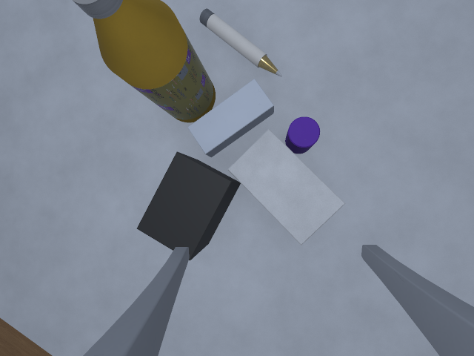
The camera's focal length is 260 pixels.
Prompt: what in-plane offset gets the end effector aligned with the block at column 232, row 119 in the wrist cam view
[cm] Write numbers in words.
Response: Two centimetres to the left / six centimetres up

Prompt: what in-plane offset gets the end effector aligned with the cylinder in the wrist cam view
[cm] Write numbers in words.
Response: Five centimetres to the right / four centimetres up

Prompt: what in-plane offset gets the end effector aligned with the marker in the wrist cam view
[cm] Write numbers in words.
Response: Two centimetres to the left / fifteen centimetres up

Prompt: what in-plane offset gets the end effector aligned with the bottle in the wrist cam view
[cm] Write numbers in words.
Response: Eight centimetres to the left / ten centimetres up

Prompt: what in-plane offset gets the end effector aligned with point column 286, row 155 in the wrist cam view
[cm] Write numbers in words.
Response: Three centimetres to the right / two centimetres up

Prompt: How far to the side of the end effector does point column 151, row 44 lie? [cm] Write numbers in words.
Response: Eight centimetres to the left

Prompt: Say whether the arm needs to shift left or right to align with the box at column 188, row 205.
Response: Left

